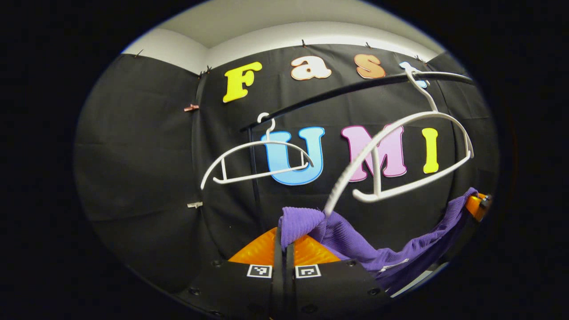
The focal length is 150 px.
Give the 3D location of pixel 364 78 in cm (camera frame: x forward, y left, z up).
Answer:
(59.4, -46.6, 54.6)

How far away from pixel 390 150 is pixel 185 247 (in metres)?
1.34

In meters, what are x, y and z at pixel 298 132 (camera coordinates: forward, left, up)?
(0.686, -0.071, 0.162)

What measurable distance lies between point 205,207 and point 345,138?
3.211ft

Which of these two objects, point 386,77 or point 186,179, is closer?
point 386,77

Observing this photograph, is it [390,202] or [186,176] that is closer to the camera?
[390,202]

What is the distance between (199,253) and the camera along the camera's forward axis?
0.64m

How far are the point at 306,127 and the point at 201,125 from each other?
0.69m

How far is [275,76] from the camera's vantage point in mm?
704

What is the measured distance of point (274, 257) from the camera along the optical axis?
0.08 meters

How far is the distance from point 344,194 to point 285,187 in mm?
298

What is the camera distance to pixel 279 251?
0.284 feet

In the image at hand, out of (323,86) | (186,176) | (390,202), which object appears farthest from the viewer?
(186,176)

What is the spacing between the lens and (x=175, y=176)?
0.67m

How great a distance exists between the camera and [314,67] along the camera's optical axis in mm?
655

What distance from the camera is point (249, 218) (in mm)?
798

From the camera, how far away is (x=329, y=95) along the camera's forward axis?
237 millimetres

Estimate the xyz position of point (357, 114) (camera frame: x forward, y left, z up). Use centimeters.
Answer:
(61.9, -37.5, 27.2)

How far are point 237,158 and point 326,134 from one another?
50.8 cm

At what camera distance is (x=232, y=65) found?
763 millimetres

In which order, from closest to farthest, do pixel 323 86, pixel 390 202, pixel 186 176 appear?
pixel 390 202 → pixel 323 86 → pixel 186 176

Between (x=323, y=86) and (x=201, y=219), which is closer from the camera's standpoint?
(x=323, y=86)

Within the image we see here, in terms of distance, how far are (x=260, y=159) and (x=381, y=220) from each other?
762 mm
